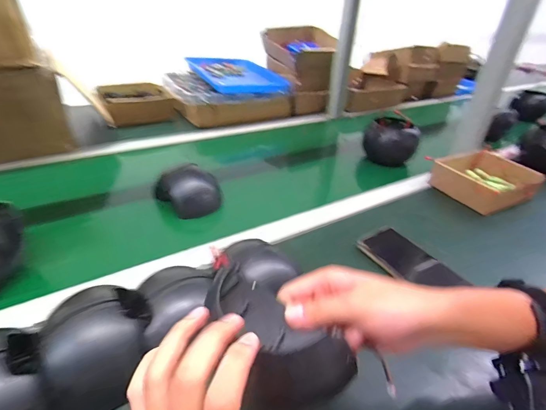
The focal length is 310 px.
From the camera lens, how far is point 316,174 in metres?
1.191

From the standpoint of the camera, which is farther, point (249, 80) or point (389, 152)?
point (249, 80)

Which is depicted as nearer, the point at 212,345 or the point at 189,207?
the point at 212,345

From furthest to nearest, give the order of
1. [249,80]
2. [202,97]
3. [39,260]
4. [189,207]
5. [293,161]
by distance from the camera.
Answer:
[293,161] > [249,80] > [202,97] > [39,260] > [189,207]

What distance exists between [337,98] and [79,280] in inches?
36.15

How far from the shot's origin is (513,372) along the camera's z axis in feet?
0.812

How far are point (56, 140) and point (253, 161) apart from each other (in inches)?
23.52

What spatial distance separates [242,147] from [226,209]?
0.244 metres

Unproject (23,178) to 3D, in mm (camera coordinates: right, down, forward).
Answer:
(-589, -63, 749)

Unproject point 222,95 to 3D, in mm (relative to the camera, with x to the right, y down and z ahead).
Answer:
(-141, -306, 874)

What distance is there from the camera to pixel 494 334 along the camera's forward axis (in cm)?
23.5

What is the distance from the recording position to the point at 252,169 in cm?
116.2

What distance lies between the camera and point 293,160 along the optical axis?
1.165 m

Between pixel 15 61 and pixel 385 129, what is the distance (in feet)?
2.532

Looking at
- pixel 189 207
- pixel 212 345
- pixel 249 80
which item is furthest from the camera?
pixel 249 80

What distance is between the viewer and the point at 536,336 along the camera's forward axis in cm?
23.4

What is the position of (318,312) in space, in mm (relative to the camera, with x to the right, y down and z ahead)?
(33, 77, 225)

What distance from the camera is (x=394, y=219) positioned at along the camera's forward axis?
0.588m

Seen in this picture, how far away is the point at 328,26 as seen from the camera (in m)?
0.986

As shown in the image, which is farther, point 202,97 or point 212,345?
point 202,97

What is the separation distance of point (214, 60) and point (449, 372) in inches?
43.35

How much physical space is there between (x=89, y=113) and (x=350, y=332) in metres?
0.851

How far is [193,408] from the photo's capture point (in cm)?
15.3
